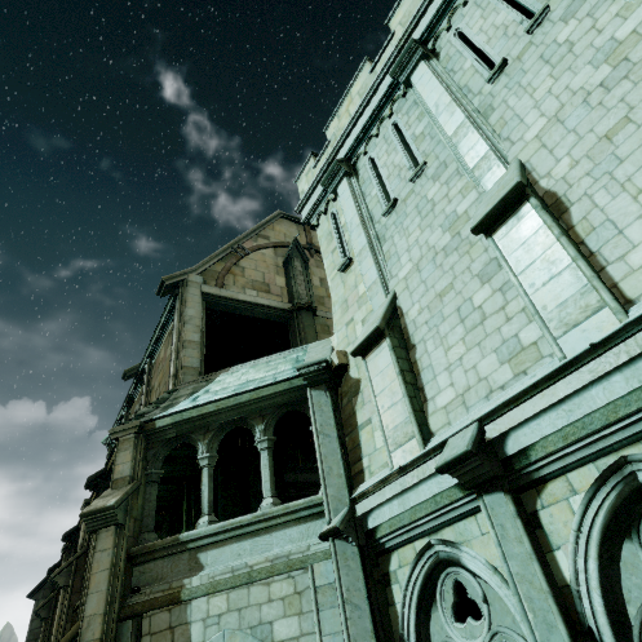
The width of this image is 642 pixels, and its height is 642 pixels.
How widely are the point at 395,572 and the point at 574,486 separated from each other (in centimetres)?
355

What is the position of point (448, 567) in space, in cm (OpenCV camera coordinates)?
(193, 366, 630)

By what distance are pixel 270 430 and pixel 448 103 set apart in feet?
26.2

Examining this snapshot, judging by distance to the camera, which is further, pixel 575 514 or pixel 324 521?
pixel 324 521

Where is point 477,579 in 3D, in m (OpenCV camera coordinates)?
(2.21, 3.60, 5.89)

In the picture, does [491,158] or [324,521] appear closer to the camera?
[491,158]

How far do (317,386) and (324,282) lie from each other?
1007 cm

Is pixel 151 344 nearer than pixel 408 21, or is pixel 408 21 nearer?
pixel 408 21

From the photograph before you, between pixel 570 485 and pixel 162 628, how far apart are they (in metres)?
7.34

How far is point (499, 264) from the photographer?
6160 mm

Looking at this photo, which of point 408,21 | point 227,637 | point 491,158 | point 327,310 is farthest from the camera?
point 327,310

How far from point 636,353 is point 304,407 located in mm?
6993

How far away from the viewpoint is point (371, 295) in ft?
29.8

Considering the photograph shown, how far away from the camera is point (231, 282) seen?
15806mm

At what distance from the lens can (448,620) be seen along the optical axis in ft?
20.3

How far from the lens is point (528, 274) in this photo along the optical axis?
5196mm

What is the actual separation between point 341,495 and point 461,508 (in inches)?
99.0

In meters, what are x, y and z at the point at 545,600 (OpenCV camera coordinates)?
(2.46, 3.02, 4.52)

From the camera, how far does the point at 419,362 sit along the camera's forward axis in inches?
288

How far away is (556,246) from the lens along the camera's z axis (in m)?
4.92

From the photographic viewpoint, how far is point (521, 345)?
549 centimetres

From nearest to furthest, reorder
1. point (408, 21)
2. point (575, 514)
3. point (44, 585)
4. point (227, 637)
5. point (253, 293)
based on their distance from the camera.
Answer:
point (575, 514)
point (227, 637)
point (408, 21)
point (253, 293)
point (44, 585)

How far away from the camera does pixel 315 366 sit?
29.5ft
